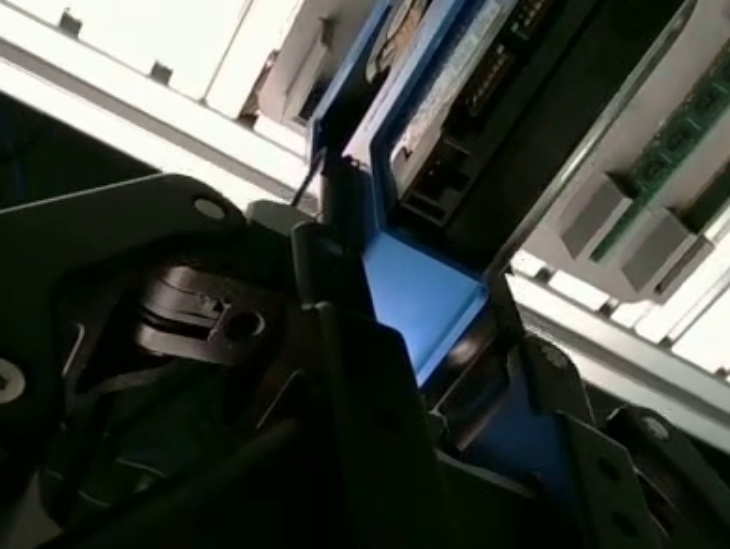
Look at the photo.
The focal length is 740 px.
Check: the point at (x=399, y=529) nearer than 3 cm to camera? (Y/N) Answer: N.
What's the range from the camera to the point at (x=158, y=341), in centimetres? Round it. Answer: About 10 cm.
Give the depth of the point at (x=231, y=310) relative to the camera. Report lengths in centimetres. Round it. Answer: About 11 cm.
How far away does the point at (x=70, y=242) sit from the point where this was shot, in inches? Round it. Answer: About 3 in.
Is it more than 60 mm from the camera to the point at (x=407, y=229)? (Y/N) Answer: Y.
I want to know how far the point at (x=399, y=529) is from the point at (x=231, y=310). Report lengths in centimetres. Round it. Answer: About 5 cm.
